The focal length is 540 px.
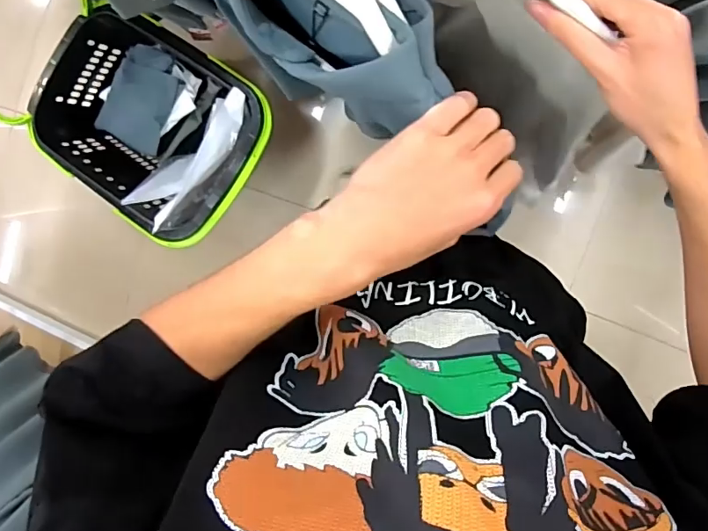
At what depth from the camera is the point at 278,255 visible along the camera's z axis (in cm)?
32.2

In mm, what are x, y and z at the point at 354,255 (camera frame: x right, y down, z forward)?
(1, -6, 321)

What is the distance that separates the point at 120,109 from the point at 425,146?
1.05 meters

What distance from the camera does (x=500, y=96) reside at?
50.3cm

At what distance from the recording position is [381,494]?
235 millimetres

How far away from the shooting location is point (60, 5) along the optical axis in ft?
4.80

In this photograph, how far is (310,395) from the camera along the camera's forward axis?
34.2cm

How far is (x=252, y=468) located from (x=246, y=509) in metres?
0.03

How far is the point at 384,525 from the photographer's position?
0.21m

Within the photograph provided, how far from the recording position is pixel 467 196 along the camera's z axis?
0.33 m

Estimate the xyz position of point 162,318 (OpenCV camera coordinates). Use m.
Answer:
(-0.125, 0.034, 0.337)

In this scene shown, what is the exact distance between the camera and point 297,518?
8.81 inches

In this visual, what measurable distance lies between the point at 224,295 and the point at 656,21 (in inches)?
12.45

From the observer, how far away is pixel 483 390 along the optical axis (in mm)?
309

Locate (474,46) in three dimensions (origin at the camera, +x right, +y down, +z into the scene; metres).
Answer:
(0.103, -0.190, 0.435)

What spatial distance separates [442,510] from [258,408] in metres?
0.14
